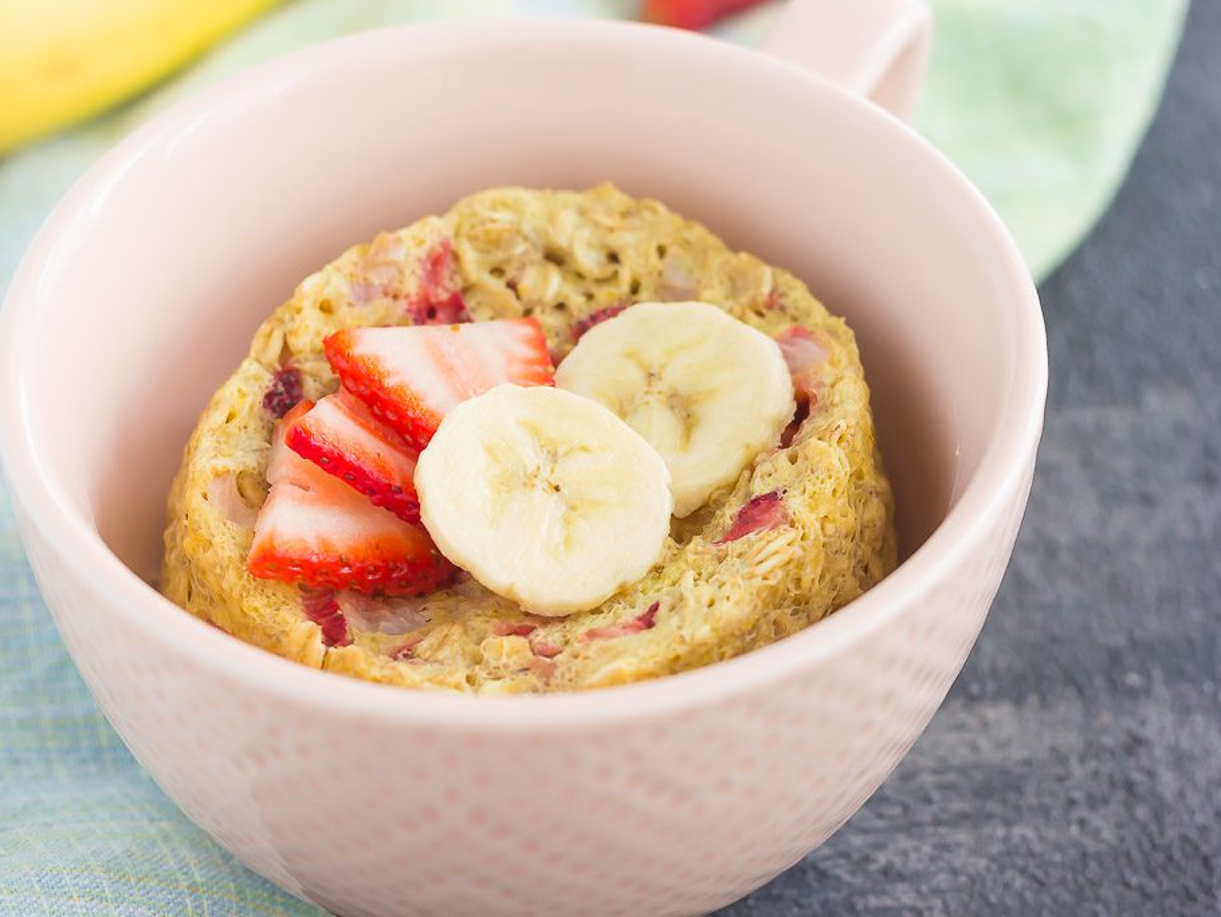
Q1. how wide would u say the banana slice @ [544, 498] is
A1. 30 mm.

